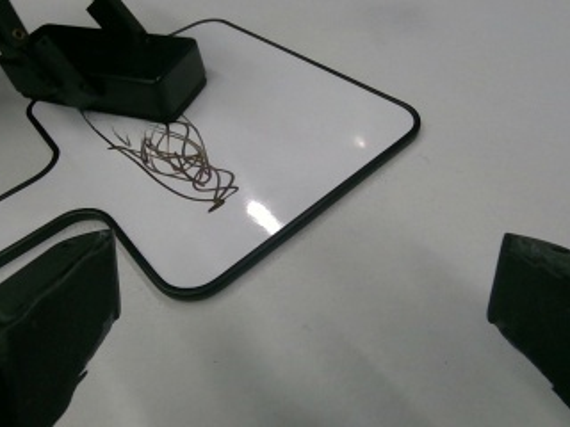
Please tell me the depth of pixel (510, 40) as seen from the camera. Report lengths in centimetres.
~25.8 centimetres.

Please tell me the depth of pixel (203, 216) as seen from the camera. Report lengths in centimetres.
~18.0 centimetres.

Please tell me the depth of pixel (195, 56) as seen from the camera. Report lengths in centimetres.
~22.9 centimetres.

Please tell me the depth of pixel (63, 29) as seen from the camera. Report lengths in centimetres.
~24.6 centimetres.

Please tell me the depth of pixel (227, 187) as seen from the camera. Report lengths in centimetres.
~19.0 centimetres.

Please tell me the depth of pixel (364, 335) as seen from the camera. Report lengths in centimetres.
~14.5 centimetres.

